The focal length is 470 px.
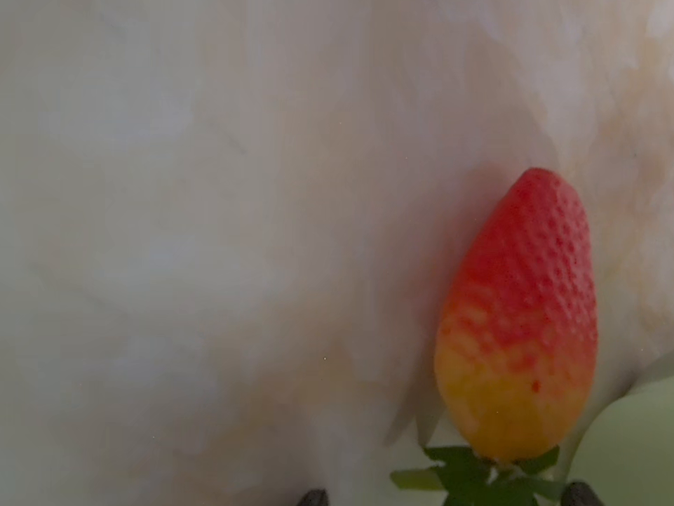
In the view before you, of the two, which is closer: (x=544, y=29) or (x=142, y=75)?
(x=142, y=75)

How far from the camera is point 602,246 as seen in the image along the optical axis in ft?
0.452

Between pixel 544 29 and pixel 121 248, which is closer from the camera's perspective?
pixel 121 248

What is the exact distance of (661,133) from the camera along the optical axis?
5.62 inches

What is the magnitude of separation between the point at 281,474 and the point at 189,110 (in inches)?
2.53

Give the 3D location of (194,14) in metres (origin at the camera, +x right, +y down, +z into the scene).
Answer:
(-0.020, -0.033, 0.075)

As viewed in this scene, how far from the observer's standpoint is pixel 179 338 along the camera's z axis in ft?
0.274

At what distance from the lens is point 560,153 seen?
4.70 inches

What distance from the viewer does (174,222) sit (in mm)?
80

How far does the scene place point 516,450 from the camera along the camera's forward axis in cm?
9.0

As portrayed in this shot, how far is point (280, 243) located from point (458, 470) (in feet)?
0.195

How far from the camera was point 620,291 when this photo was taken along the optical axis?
148 millimetres

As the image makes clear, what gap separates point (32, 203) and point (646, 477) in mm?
131

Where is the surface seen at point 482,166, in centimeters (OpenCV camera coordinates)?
(3.5, -1.9, 10.7)

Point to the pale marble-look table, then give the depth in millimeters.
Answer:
(83, 170), 73 millimeters

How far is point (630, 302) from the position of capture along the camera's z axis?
0.153m

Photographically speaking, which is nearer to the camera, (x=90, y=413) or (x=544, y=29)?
(x=90, y=413)
